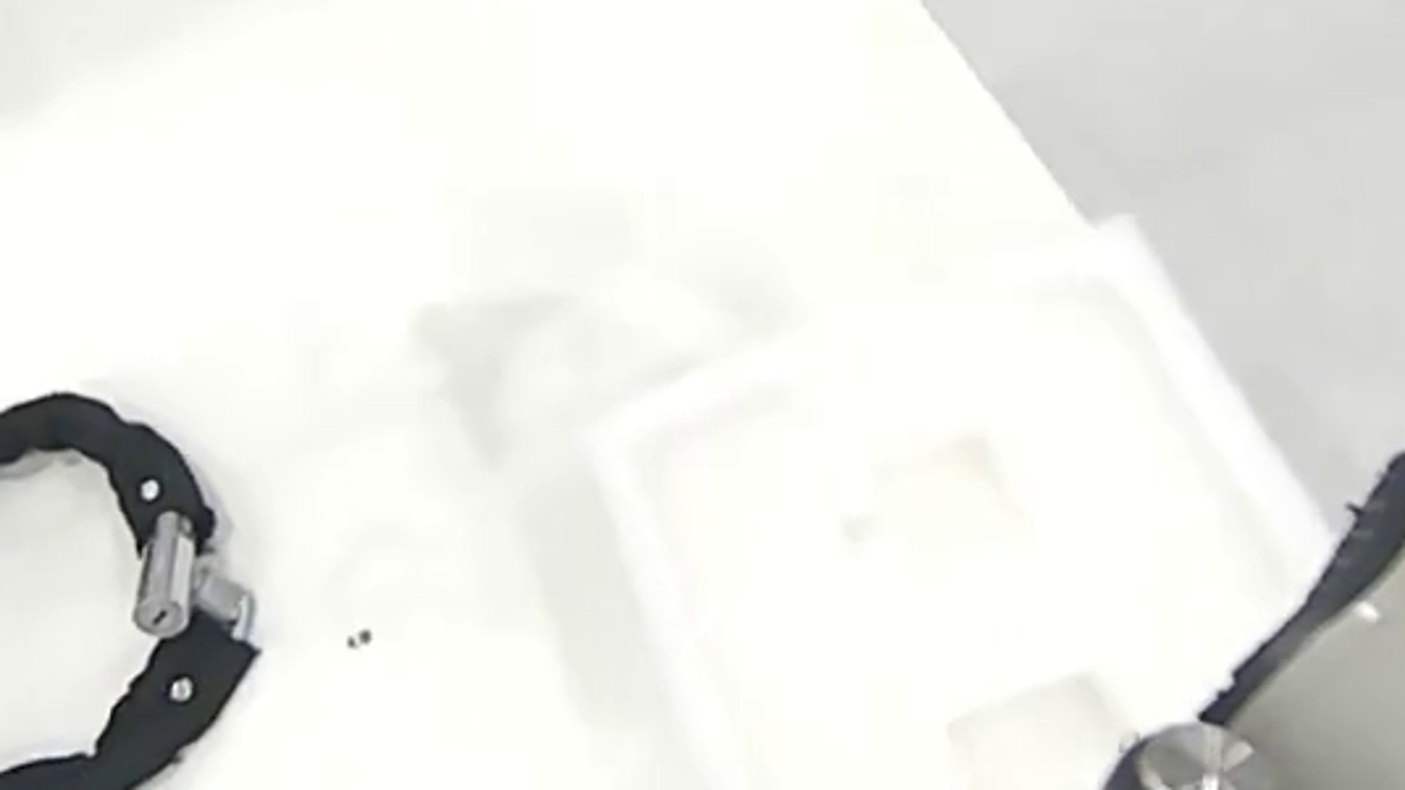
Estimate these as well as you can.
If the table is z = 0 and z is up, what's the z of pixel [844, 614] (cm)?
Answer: 3 centimeters
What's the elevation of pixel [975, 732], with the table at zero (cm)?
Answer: 3 centimeters
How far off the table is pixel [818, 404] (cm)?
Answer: 3 centimeters
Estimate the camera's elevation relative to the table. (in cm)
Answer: 43 centimeters
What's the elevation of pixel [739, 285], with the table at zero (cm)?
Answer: 0 centimeters
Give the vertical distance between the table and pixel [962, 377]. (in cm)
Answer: 3 centimeters
